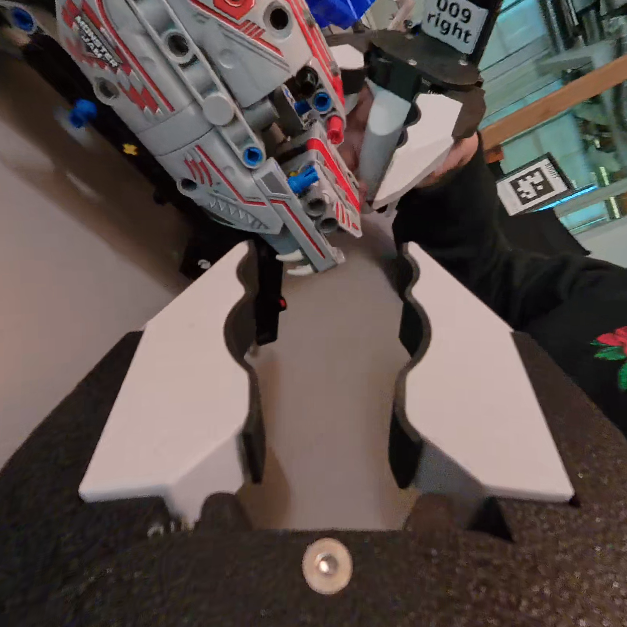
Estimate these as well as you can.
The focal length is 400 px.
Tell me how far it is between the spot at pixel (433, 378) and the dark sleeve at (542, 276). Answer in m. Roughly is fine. 0.40
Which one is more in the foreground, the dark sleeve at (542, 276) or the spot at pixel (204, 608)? spot at pixel (204, 608)
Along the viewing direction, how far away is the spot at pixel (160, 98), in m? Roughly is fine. 0.11
